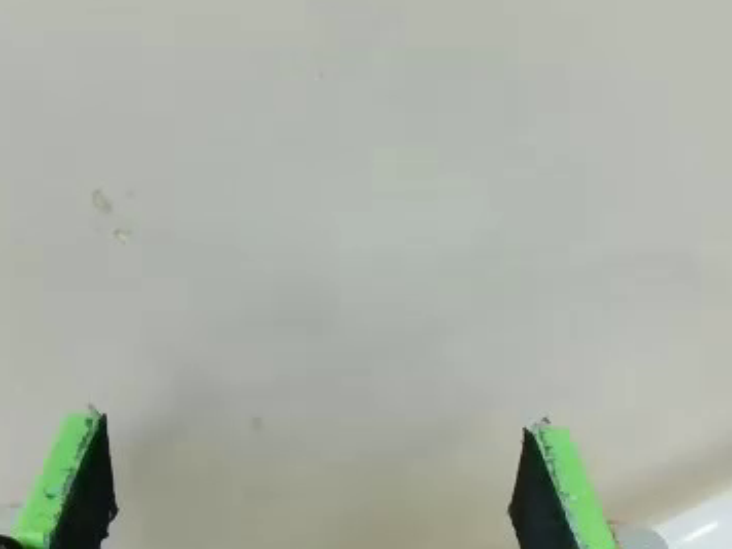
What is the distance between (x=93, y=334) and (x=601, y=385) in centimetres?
17.2

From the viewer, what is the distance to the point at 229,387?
240 mm

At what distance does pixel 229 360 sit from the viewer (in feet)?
0.790

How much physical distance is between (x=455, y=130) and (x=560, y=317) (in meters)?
0.070

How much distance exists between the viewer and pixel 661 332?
9.40 inches

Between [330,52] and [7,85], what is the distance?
0.121m

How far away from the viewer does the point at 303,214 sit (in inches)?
9.58

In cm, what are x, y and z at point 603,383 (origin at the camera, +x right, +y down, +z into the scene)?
(7.9, 3.6, 23.8)

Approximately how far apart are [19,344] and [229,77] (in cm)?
12.0

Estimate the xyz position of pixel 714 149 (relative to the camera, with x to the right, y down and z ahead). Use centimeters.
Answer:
(12.4, -4.3, 24.2)

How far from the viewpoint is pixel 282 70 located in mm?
247

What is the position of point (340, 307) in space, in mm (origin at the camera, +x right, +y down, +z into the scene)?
(-8, 11, 241)

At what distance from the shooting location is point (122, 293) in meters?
0.243

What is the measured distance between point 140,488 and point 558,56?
8.09 inches

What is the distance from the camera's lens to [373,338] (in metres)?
0.240

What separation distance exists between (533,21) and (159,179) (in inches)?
5.54

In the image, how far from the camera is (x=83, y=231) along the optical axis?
0.803ft

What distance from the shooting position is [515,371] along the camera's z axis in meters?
0.239
